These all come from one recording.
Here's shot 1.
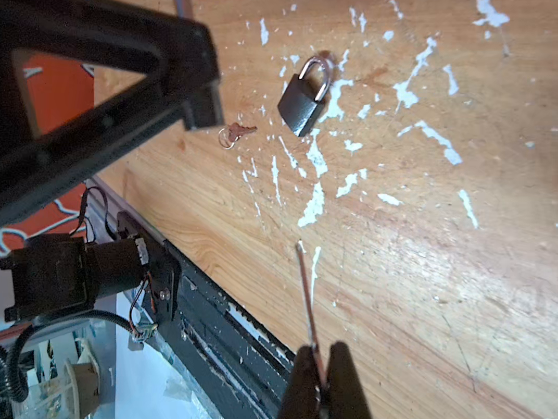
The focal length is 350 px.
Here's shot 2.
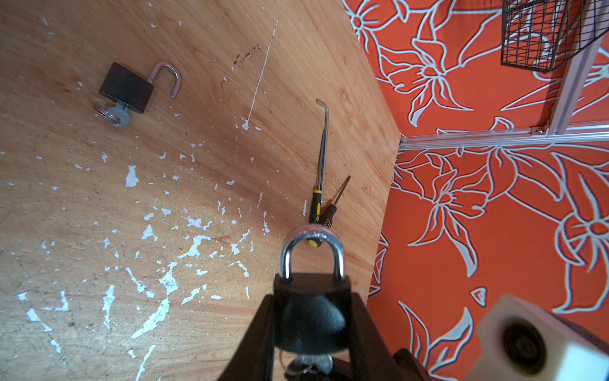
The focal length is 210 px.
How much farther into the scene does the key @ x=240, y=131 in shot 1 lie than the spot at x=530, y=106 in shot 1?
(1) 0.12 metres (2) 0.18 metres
2

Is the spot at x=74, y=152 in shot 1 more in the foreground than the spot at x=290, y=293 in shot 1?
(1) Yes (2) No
1

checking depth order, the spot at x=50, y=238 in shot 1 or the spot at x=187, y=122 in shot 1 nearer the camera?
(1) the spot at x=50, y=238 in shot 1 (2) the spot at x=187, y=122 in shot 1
2

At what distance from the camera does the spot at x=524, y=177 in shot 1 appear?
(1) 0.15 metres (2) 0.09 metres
1

